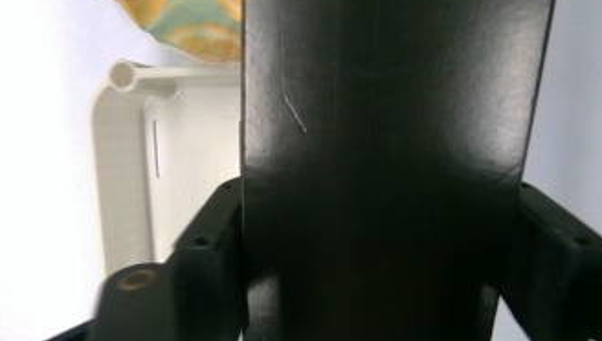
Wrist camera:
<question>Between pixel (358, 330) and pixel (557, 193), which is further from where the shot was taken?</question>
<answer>pixel (557, 193)</answer>
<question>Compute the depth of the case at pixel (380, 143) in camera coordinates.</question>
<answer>about 7.6 centimeters</answer>
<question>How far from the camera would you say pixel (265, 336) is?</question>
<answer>about 9.0 centimeters</answer>
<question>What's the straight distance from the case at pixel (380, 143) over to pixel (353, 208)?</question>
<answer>about 1.4 centimeters</answer>
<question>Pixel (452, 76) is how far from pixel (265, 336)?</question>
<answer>about 6.8 centimeters</answer>
